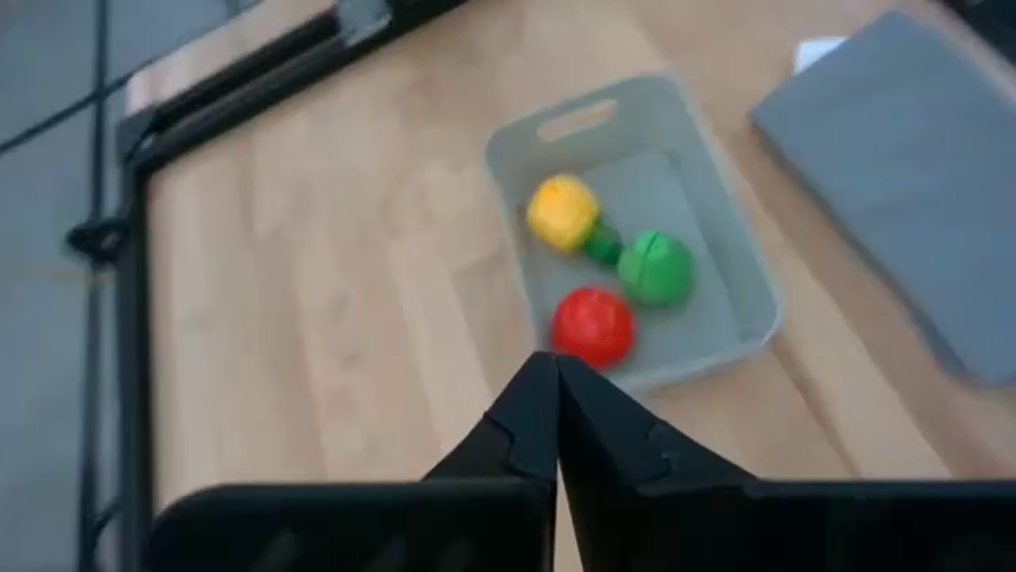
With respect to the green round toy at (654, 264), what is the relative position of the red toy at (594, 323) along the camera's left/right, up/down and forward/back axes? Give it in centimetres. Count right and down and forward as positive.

[-3.5, 3.7, 1.0]

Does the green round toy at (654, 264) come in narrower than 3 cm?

No

